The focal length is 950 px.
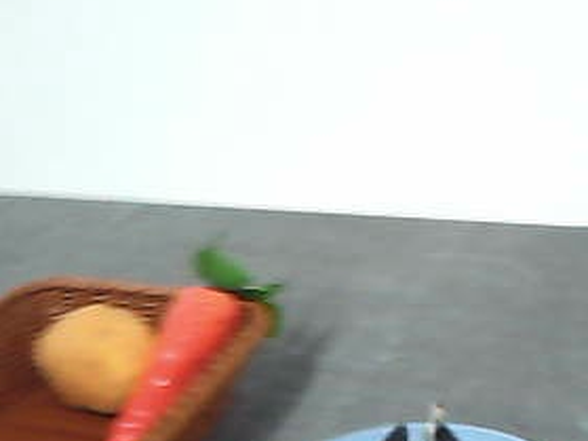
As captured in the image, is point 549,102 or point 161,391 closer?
point 161,391

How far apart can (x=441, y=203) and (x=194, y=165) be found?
242mm

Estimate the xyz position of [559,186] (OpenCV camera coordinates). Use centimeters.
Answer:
(22.2, -2.9, 77.9)

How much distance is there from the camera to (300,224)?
2.845 ft

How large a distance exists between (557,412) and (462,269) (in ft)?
0.676

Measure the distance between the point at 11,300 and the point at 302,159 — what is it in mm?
311

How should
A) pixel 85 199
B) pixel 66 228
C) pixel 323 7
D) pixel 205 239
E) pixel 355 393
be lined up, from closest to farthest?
1. pixel 355 393
2. pixel 323 7
3. pixel 205 239
4. pixel 66 228
5. pixel 85 199

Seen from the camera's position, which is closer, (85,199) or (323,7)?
(323,7)

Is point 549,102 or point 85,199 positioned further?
point 85,199

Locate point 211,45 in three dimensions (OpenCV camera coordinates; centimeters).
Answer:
(-7.0, -15.3, 85.7)

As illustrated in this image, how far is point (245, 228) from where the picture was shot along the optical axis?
87.3cm

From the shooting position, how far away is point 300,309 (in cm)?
71.8

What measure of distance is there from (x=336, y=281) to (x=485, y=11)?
24.4 cm

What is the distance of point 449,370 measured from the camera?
0.614m

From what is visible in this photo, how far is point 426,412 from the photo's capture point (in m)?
0.576

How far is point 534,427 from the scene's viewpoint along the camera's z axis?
546 mm

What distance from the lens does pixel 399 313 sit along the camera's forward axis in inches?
27.32

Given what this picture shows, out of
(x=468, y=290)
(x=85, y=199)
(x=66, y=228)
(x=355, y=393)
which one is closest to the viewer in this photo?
(x=355, y=393)

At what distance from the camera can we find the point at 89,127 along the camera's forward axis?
949 millimetres

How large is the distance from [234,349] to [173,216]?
37.9 centimetres

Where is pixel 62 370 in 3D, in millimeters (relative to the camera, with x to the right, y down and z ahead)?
(-137, 90, 590)

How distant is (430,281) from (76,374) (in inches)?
11.05

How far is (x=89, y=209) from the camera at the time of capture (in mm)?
967
